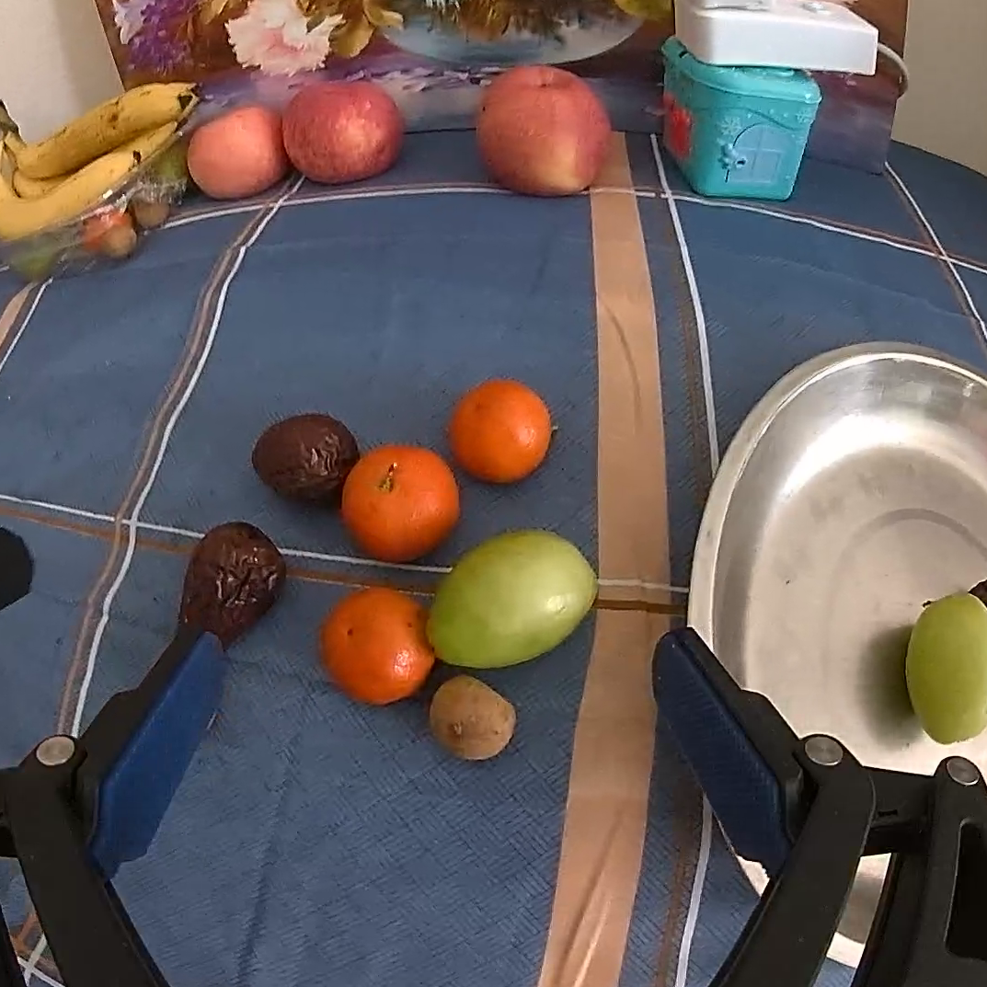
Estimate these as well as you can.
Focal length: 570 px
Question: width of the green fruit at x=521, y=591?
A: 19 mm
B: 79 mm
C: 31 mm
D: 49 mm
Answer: D: 49 mm

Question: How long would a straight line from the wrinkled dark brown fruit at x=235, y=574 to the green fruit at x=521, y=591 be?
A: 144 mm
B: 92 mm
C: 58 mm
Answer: B: 92 mm

